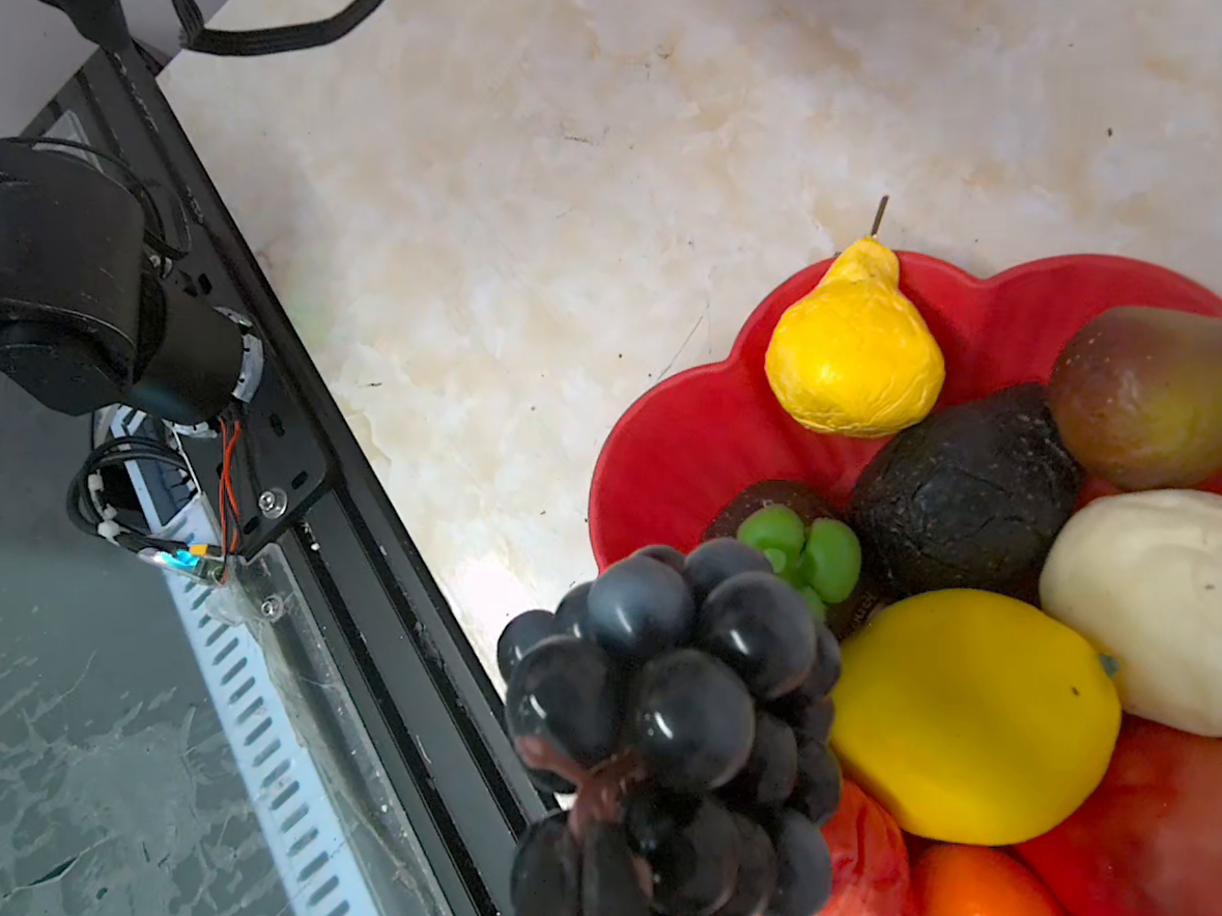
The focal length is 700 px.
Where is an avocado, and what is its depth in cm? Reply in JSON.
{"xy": [959, 498], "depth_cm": 21.7}
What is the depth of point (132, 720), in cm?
37.4
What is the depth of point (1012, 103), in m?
0.294
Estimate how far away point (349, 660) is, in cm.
34.0
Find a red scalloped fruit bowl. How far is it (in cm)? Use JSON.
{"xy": [674, 434], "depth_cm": 26.7}
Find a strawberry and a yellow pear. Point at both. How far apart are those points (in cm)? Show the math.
Strawberry: pixel (1186, 842), depth ≈ 17.9 cm
Yellow pear: pixel (850, 358), depth ≈ 22.0 cm
Difference in the image plane ≈ 14.1 cm
Depth difference = 22.0 - 17.9 = 4.1 cm
Distance = √(difference in the image plane² + depth difference²) = √(14.1² + 4.1²) = 14.7 cm
